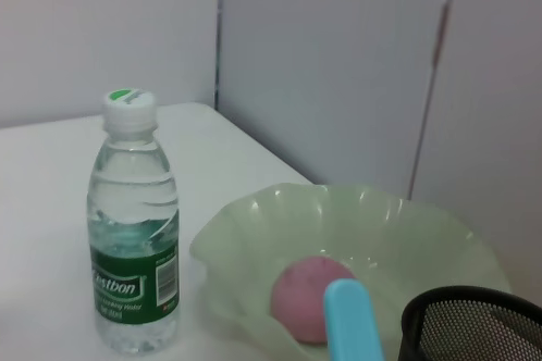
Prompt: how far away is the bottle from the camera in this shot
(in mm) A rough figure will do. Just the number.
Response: 408

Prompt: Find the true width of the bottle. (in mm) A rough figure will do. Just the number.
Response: 58

